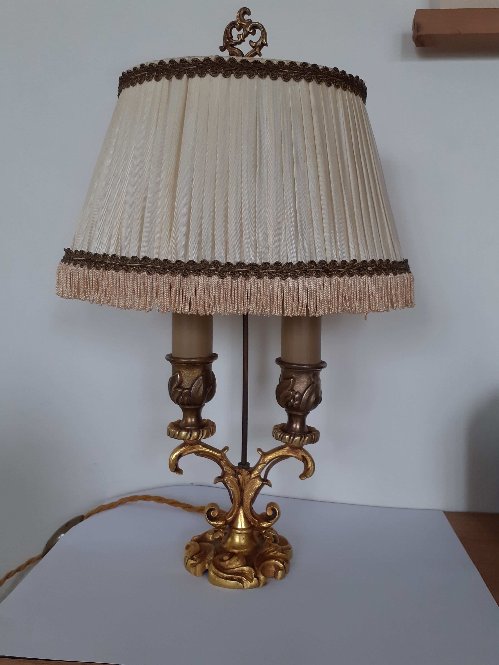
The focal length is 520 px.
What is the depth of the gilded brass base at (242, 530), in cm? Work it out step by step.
Edge pixels: (215, 353), (215, 584)
True size ≈ 23.0 cm
Size in the image = 584 - 353 = 231 px
Distance = focal length · true size / size in the image = 520 · 23.0 / 231 = 51.8 cm
